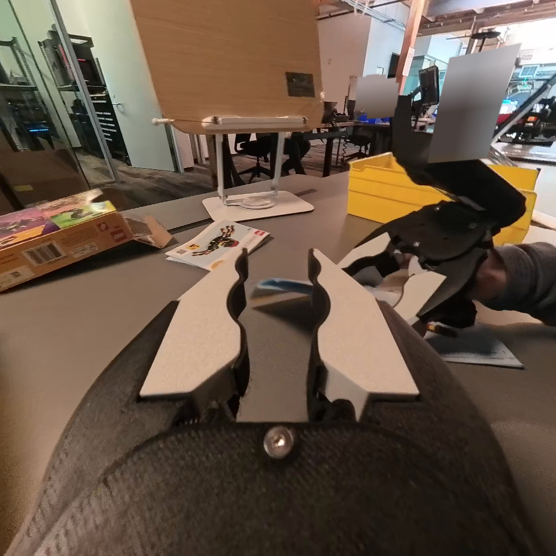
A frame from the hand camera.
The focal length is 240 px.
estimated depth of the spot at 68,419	6.9 in
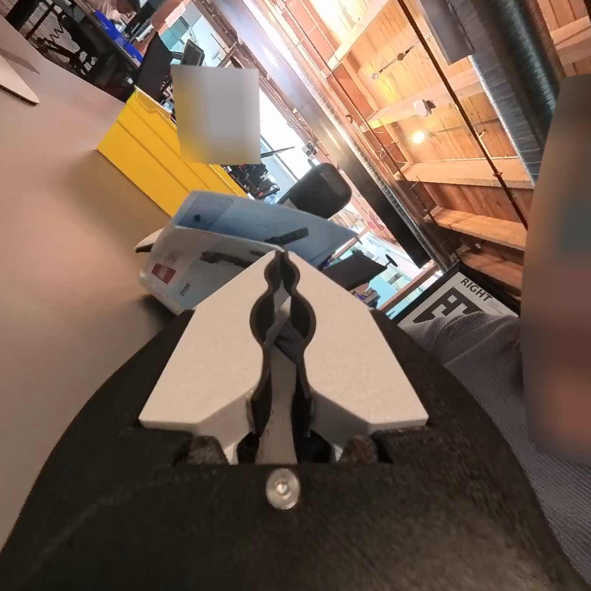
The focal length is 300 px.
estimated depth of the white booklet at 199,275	7.9 in
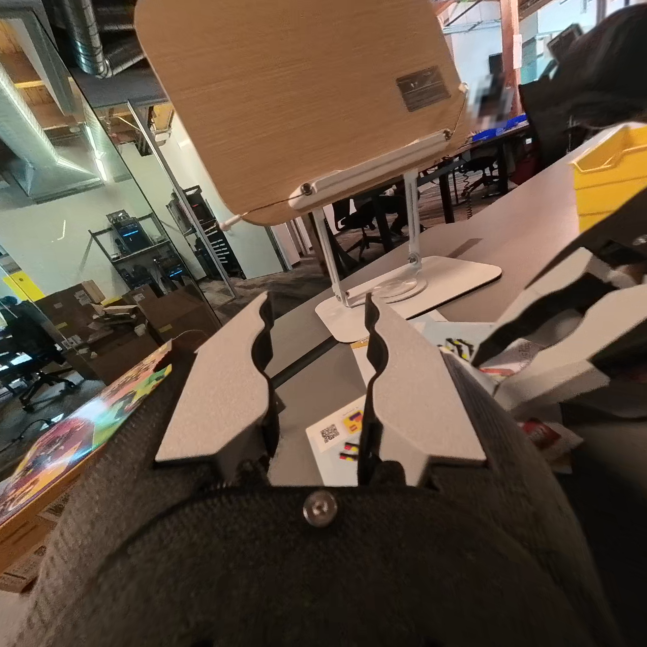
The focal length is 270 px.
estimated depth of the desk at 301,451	8.0 in
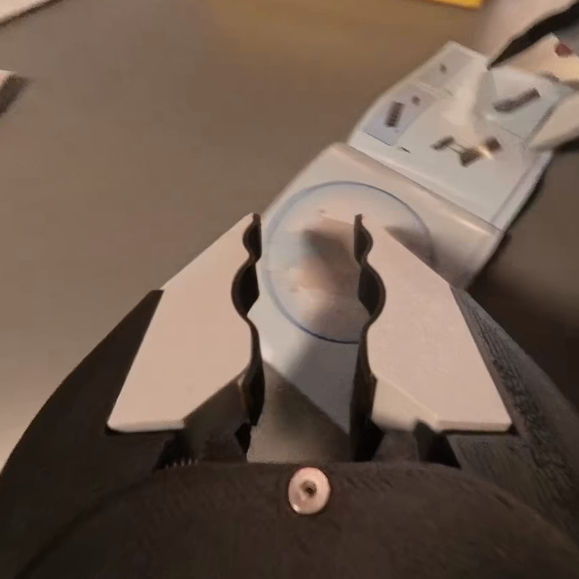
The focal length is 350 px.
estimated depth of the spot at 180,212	8.1 in
